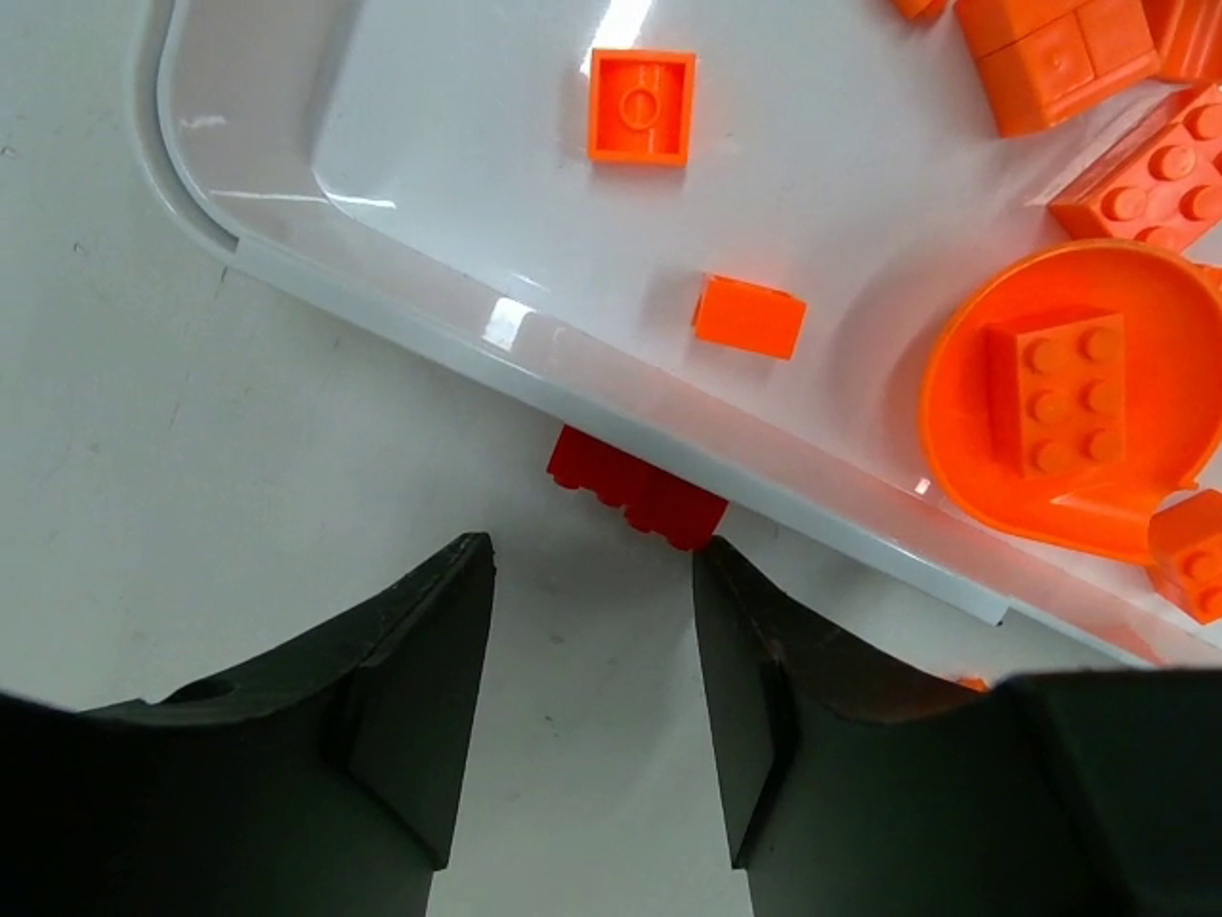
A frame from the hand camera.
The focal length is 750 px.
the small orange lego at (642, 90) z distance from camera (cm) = 11.4
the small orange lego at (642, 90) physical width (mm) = 16
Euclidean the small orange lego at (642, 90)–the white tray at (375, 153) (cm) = 4.8
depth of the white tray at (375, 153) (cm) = 12.9
